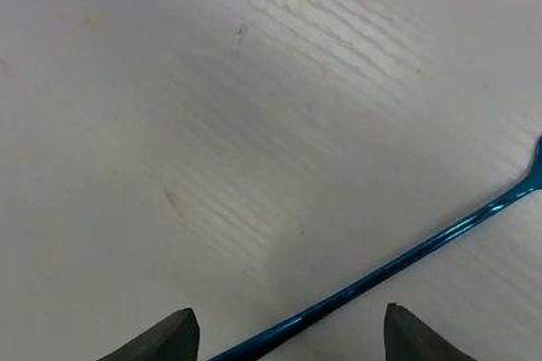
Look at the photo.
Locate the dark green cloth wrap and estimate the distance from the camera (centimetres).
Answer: I can't find the dark green cloth wrap in this picture.
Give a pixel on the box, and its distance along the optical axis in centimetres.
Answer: I don't see any box in this image.
